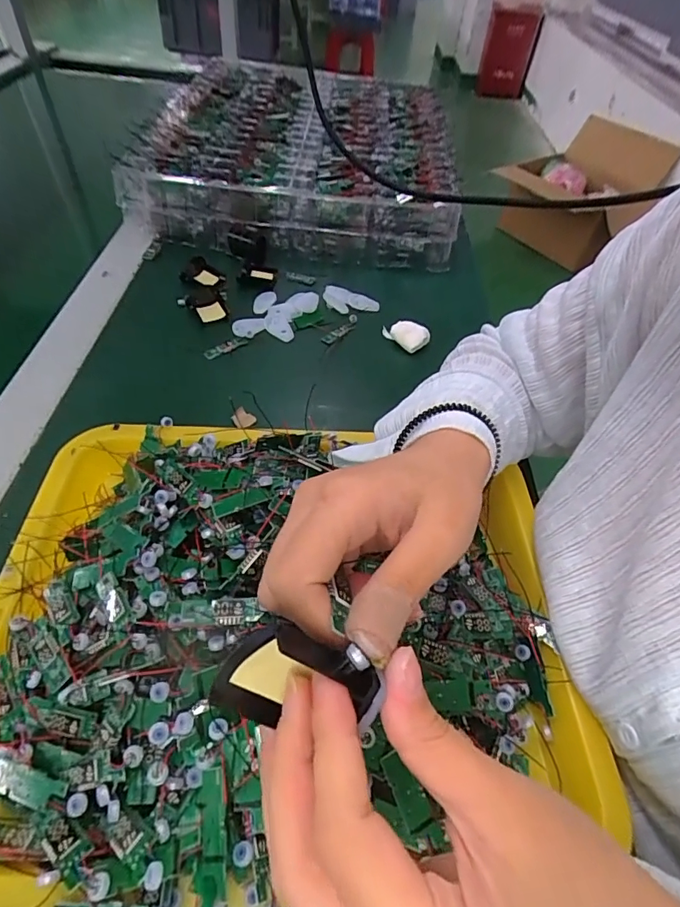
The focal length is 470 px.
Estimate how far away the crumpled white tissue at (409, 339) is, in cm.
47.6
